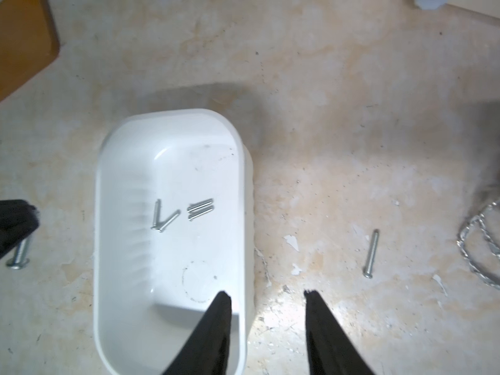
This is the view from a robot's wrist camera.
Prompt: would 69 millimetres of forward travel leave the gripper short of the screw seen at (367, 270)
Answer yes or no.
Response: yes

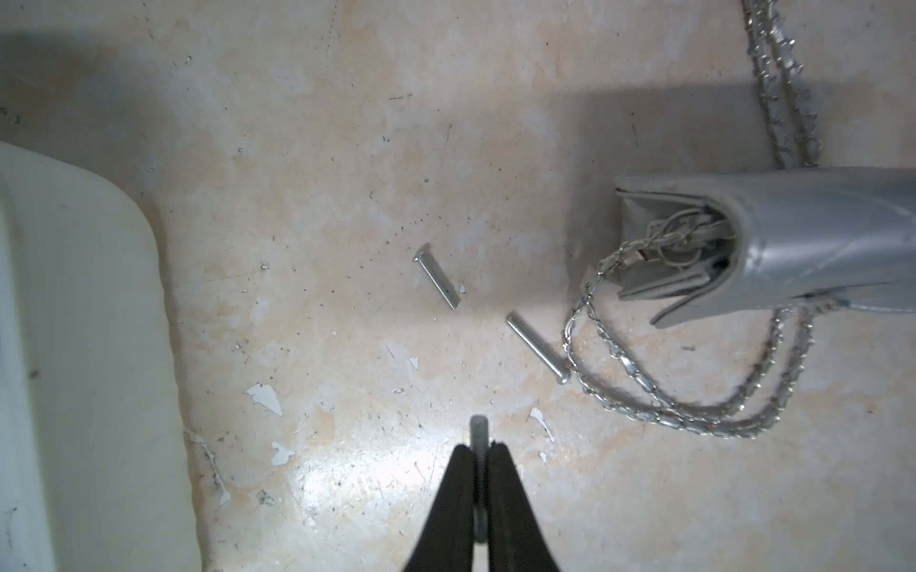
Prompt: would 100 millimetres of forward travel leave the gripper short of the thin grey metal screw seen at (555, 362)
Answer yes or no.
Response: no

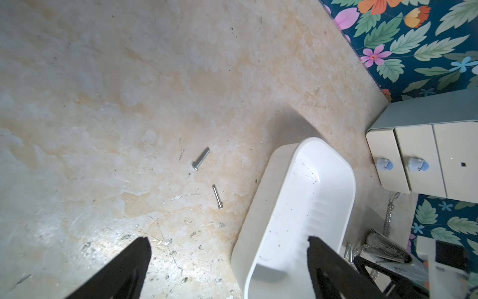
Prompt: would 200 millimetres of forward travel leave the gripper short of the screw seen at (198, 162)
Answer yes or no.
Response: no

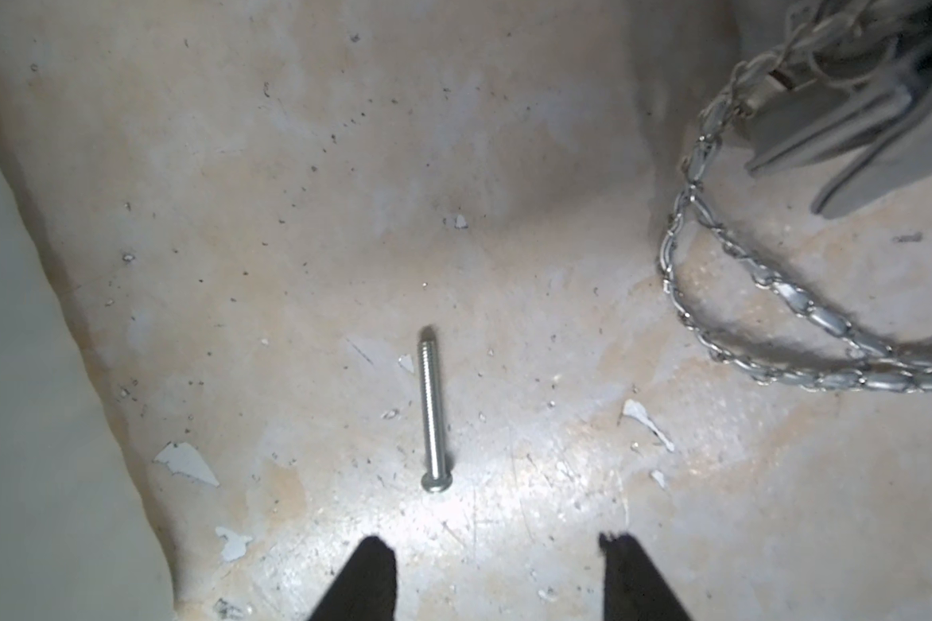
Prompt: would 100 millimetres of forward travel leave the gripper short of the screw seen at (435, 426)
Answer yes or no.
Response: no

